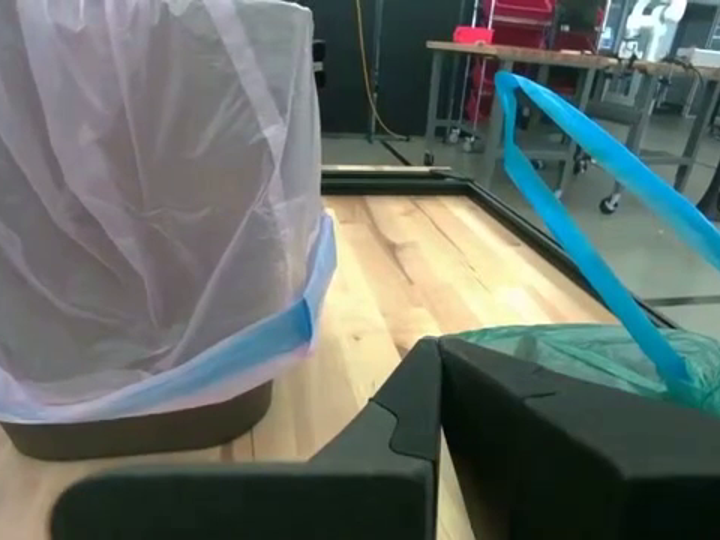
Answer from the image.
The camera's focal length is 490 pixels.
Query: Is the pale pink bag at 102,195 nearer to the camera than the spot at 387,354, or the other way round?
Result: the pale pink bag at 102,195
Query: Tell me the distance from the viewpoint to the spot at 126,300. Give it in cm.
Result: about 22.5 cm
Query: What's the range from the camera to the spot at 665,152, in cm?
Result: about 342.7 cm
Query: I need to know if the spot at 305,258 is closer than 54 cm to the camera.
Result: yes
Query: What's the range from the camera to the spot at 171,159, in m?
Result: about 0.200 m
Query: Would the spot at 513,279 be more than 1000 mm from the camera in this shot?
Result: no
